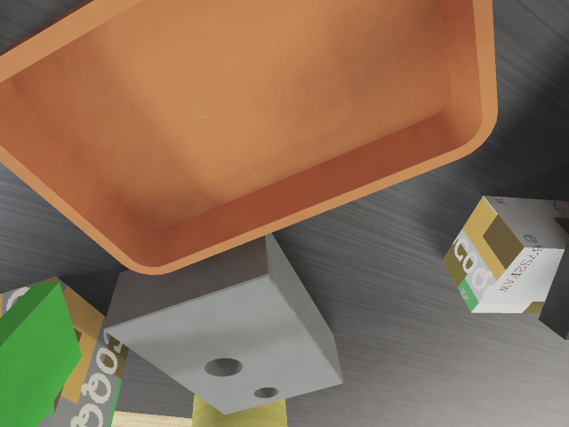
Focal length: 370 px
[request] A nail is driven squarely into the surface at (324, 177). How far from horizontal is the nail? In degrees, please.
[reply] Roughly 0°.
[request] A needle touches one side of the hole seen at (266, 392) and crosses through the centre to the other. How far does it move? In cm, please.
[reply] Roughly 1.0cm.
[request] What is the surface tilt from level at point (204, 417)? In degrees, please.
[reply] Roughly 90°.
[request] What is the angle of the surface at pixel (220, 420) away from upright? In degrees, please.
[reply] Roughly 0°.
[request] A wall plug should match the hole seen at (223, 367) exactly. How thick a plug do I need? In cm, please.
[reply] Roughly 1.4cm.
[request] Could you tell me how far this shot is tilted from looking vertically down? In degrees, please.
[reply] Roughly 42°.
